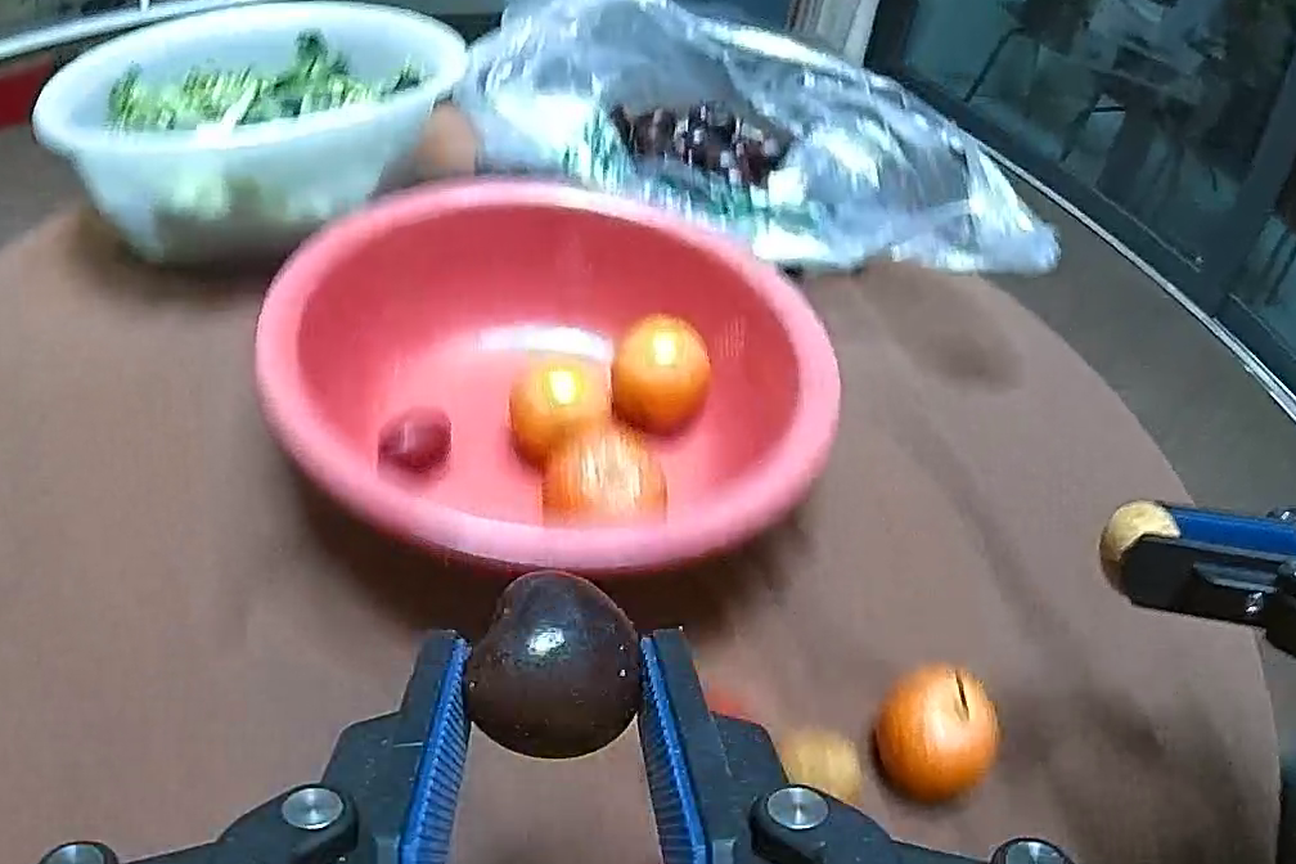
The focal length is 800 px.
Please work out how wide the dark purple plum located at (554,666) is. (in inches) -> Approx. 1.0 in
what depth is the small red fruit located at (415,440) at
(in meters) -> Approx. 0.294 m
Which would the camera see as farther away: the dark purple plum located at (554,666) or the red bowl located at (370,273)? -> The red bowl
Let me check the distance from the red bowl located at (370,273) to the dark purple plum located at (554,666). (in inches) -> Approx. 9.7 in
